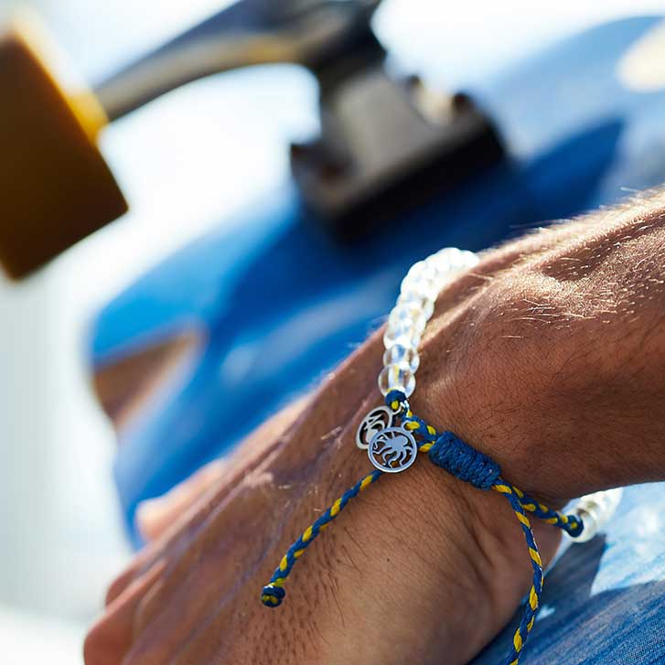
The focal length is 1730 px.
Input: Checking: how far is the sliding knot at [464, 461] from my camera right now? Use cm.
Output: 34.8
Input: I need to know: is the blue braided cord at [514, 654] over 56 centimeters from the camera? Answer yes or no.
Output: No.
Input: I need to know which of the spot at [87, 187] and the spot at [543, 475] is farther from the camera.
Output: spot at [87, 187]
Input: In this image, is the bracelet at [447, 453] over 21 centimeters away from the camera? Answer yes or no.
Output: Yes.
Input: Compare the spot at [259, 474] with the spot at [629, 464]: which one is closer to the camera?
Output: spot at [629, 464]
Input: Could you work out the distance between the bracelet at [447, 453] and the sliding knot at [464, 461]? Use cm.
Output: 0.4
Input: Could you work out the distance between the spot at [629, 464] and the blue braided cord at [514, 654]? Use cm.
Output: 4.4
